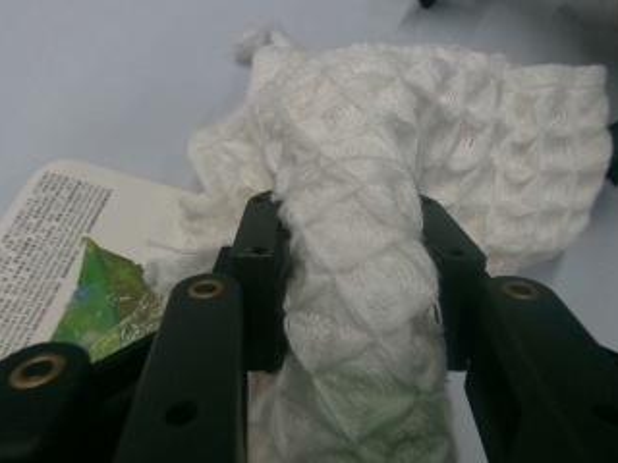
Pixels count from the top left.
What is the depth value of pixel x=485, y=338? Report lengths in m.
0.069 m
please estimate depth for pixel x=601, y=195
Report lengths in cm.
14.6 cm
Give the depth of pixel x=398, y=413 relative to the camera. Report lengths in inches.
2.7 in
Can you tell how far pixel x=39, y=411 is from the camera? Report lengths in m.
0.051 m
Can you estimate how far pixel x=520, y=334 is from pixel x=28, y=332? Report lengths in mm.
125 mm
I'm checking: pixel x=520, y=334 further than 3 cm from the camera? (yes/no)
yes
